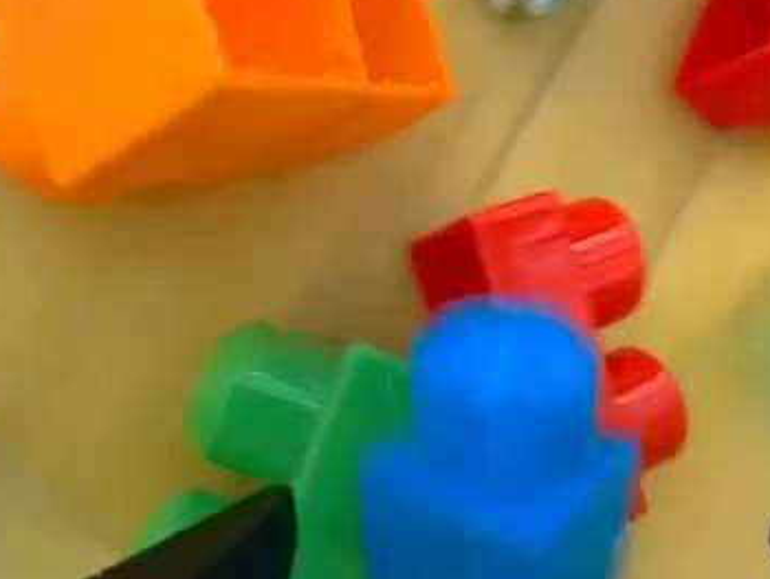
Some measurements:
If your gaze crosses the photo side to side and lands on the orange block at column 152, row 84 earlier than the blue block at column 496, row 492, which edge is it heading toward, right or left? Right
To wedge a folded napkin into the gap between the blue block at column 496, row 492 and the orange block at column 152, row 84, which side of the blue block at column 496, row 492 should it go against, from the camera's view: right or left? Left
